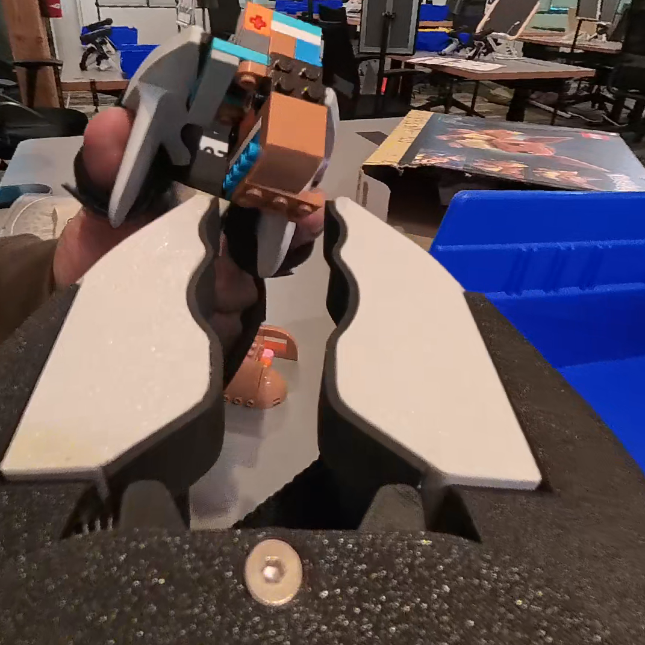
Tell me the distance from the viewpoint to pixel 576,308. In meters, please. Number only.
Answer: 0.274
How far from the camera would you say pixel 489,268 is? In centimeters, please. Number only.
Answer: 23.6
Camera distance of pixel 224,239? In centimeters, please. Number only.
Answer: 21.1
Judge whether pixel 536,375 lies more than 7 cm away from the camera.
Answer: yes
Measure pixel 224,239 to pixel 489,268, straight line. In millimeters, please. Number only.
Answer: 125
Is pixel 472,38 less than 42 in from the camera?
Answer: no
